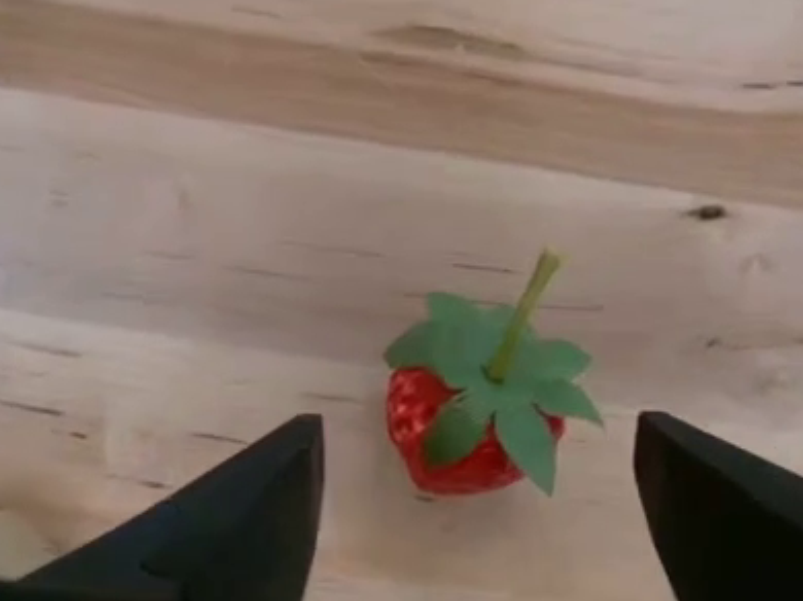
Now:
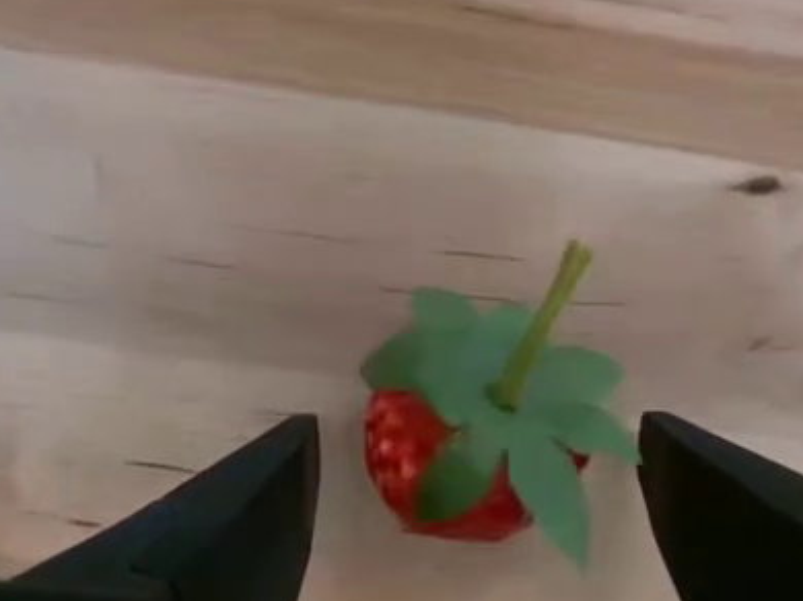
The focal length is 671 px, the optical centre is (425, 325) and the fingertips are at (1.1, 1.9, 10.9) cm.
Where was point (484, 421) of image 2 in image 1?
[478, 389]
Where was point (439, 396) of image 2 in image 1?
[443, 369]
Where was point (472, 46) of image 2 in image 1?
[477, 104]
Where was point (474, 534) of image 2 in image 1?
[471, 478]
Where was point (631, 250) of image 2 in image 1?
[606, 264]
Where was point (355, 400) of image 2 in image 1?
[379, 379]
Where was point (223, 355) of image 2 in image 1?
[275, 345]
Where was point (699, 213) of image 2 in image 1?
[659, 234]
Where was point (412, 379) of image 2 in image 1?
[424, 358]
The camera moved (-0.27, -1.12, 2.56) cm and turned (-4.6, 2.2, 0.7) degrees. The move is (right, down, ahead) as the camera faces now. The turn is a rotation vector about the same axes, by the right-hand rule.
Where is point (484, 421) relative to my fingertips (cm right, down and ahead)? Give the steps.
Same point in image 1: (478, 389)
Lens distortion: small
Corrected for the turn = (478, 389) rotated by (4.6, -2.2, -0.7) degrees = (452, 334)
Shift in y = 334 - 421 = -87 px
Pixels from centre = 334 - 325 = 9 px
Depth = (focal length * move down - pixels from centre * move ahead) / shift = (671 * (-1.12) - 9 * 2.56) / (-87) = (-751.52 - 23.04) / (-87) = -774.56 / (-87) = 8.9 cm
Right of the camera = (x - centre x) * depth / focal length = (484 - 425) * 8.9 / 671 = 0.8 cm
Down from the camera = (y - centre y) * depth / focal length = (421 - 325) * 8.9 / 671 = 1.3 cm
From the fingertips = (right, down, depth) - fingertips = (0.8, 1.3, 8.9) - (1.1, 1.9, 10.9) = (-0.3, -0.6, -2.0) cm
Between the fingers? maybe
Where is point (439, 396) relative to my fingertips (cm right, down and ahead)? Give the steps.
Same point in image 1: (443, 369)
Lens distortion: small
Corrected for the turn = (443, 369) rotated by (4.6, -2.2, -0.7) degrees = (417, 315)
Shift in y = 315 - 396 = -81 px
Pixels from centre = 315 - 325 = -10 px
Depth = (focal length * move down - pixels from centre * move ahead) / shift = (671 * (-1.12) - (-10) * 2.56) / (-81) = (-751.52 - (-25.6)) / (-81) = -725.92 / (-81) = 9.0 cm
Right of the camera = (x - centre x) * depth / focal length = (439 - 425) * 9.0 / 671 = 0.2 cm
Down from the camera = (y - centre y) * depth / focal length = (396 - 325) * 9.0 / 671 = 1.0 cm
From the fingertips = (right, down, depth) - fingertips = (0.2, 1.0, 9.0) - (1.1, 1.9, 10.9) = (-0.9, -0.9, -1.9) cm
Between the fingers? maybe
